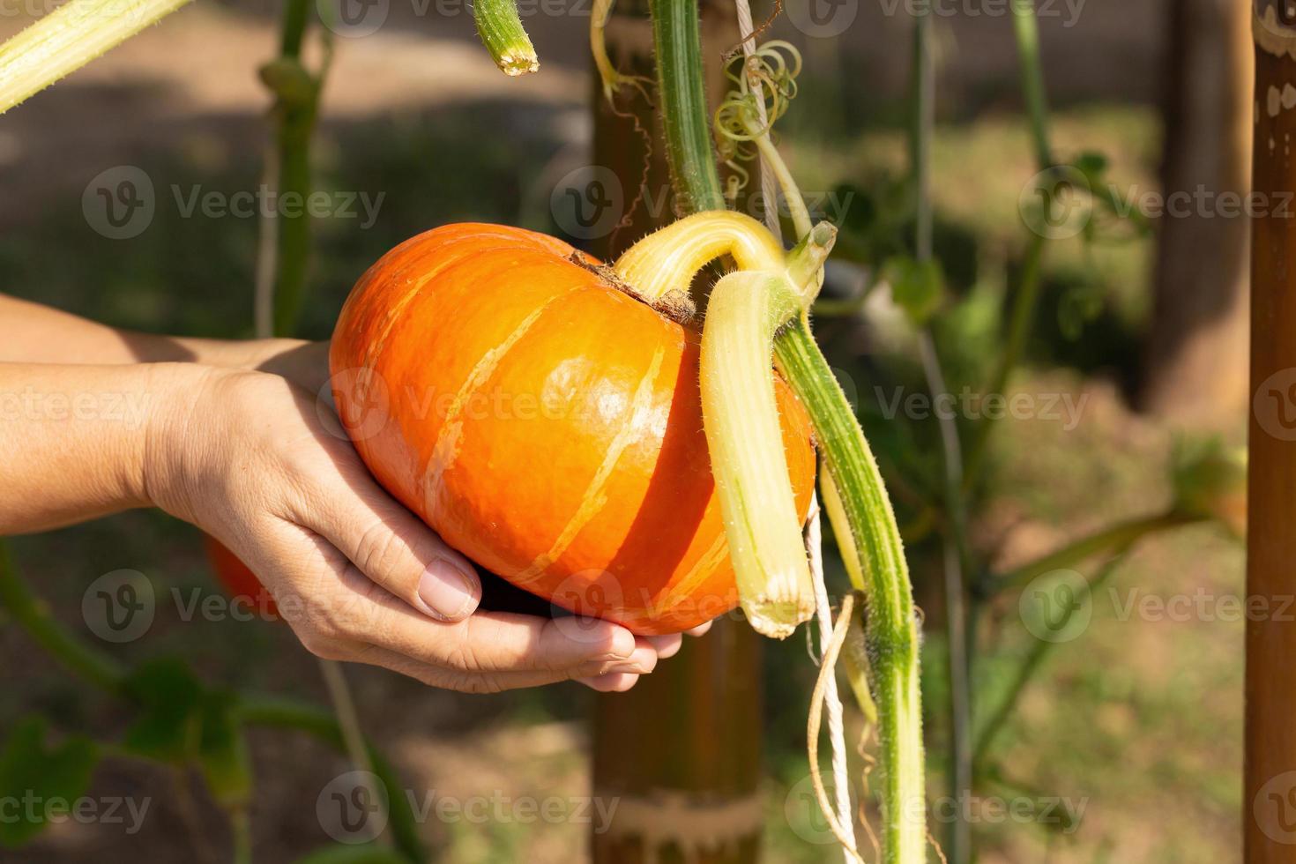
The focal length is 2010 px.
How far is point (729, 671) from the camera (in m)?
0.844
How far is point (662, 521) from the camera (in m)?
0.628
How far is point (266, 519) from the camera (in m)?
0.673
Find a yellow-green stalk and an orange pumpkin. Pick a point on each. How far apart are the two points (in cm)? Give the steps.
Yellow-green stalk: pixel (741, 392), depth ≈ 57.1 cm
Orange pumpkin: pixel (543, 422), depth ≈ 61.8 cm
Gap in the image plane ≈ 5.9 cm
Depth gap = 61.8 - 57.1 = 4.7 cm
Straight-line distance = sqrt(gap in the image plane^2 + depth gap^2) = sqrt(5.9^2 + 4.7^2) = 7.5 cm
